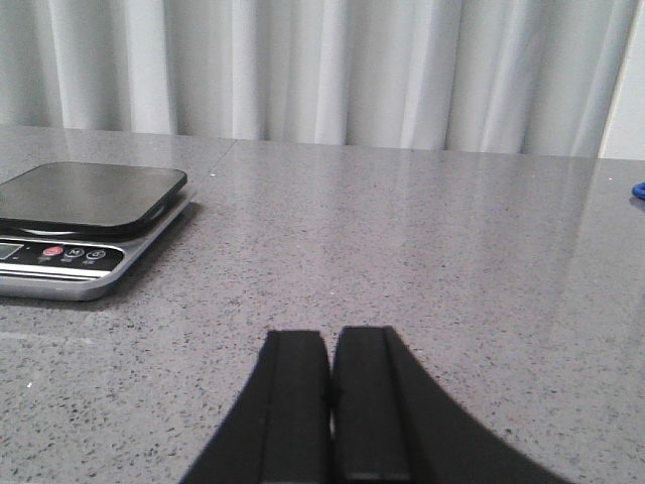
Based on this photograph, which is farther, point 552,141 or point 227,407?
point 552,141

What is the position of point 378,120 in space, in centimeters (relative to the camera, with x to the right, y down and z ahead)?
(9.3, -17.2, 78.0)

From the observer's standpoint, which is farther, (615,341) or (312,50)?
(312,50)

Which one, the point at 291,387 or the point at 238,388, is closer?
the point at 291,387

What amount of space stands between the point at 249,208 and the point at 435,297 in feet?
0.727

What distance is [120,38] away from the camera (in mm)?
750

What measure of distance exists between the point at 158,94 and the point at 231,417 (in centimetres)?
74.4

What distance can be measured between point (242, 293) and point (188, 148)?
0.421 meters

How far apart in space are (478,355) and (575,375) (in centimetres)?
5.2

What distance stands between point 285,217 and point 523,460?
41.2 cm

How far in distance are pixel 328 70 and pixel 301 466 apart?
71.3 centimetres

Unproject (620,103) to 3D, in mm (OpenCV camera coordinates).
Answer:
(462, -195, 769)

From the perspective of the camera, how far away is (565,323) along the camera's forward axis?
328 millimetres

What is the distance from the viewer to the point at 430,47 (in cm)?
72.5

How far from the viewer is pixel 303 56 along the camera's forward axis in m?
0.744

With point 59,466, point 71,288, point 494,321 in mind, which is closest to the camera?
point 59,466

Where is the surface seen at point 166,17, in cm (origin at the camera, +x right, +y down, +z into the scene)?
(-21.9, -30.5, 71.8)

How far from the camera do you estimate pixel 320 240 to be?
16.94 inches

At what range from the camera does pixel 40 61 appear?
2.577 ft

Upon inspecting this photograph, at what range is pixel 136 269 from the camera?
36.0 centimetres

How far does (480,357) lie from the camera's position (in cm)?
28.8

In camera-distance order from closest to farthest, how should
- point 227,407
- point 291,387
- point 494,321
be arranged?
point 291,387 → point 227,407 → point 494,321

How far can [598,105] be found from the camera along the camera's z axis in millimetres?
773
